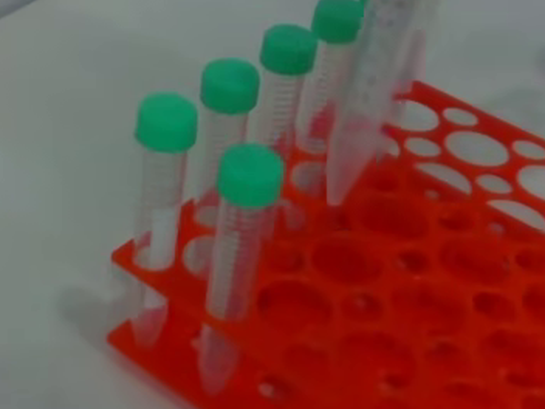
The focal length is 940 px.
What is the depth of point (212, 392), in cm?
36.4
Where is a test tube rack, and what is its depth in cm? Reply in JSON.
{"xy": [445, 326], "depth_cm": 36.7}
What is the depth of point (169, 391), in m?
0.38
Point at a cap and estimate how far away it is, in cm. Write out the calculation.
Position in the image: (166, 115)
Endpoints: (164, 152), (169, 93)
Size in the image = √((169 − 164)² + (152 − 93)²) = 59 px
Actual size ≈ 1.9 cm
Depth = focal length × actual size ÷ size in the image = 940 × 1.9 ÷ 59 = 30.3 cm
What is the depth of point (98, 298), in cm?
40.9
